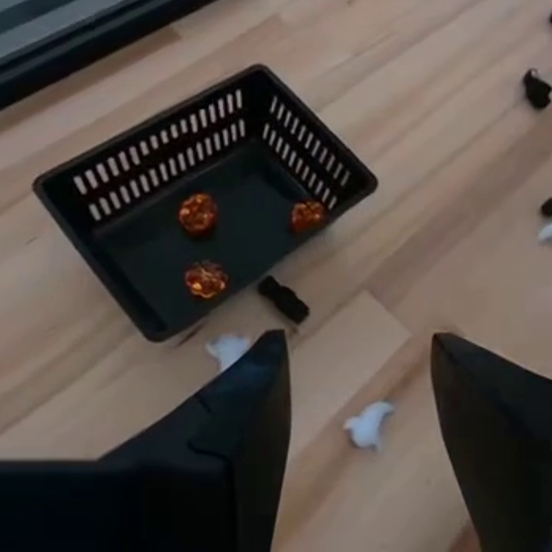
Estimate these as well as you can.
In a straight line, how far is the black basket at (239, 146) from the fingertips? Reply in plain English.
Around 27.6 cm to the black basket at (239, 146).
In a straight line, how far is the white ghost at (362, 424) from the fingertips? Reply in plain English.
Around 19.0 cm to the white ghost at (362, 424).
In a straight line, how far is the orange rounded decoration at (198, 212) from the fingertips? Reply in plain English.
Around 23.6 cm to the orange rounded decoration at (198, 212).
